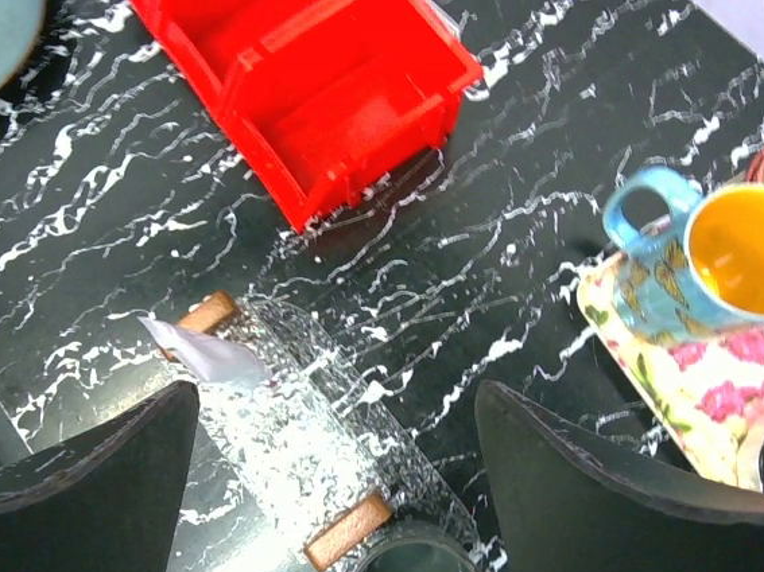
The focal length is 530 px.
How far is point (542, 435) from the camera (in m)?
0.102
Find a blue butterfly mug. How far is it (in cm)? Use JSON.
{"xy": [677, 264], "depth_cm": 32.2}
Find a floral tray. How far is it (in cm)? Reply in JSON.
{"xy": [706, 389], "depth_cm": 40.5}
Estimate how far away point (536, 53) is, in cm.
47.4
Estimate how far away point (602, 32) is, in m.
0.473
